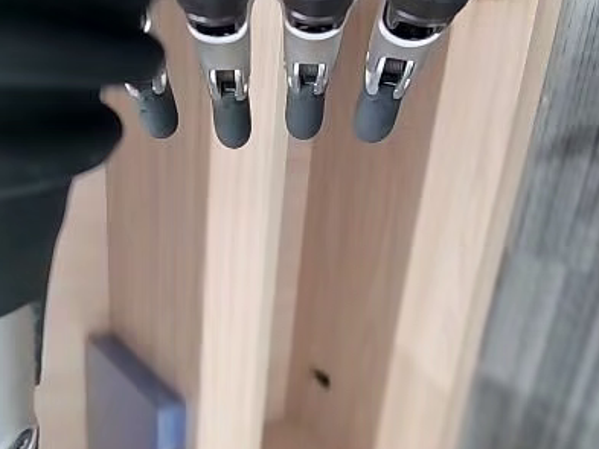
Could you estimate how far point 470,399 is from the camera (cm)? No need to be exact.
79 cm
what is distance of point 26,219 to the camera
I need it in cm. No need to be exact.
5 cm
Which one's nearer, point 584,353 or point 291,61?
point 291,61
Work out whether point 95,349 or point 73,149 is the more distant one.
point 95,349
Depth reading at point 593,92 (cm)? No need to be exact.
65 cm
